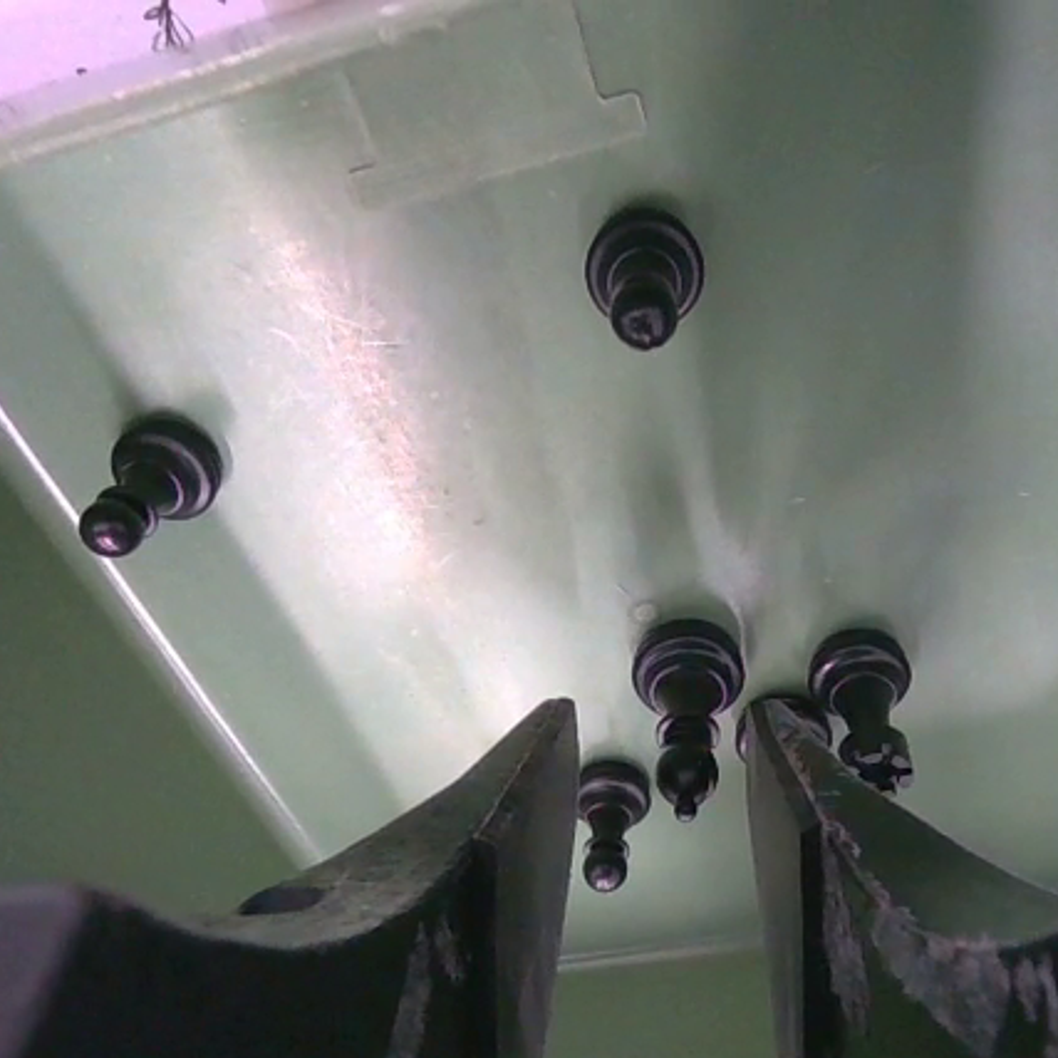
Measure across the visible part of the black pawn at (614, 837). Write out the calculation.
Real span ≈ 2.5 cm
Edge pixels: (614, 759), (614, 890)
Span in the image = 890 − 759 = 131 px
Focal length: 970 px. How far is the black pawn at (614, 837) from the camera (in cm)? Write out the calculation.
Depth = focal length × real span / span in the image = 970 × 2.5 / 131 = 18.5 cm
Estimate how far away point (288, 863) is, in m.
0.202
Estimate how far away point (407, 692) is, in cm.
17.9
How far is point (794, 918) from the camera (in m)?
0.095
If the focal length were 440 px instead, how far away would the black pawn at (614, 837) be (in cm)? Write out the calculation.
Depth = focal length × real span / span in the image = 440 × 2.5 / 131 = 8.4 cm
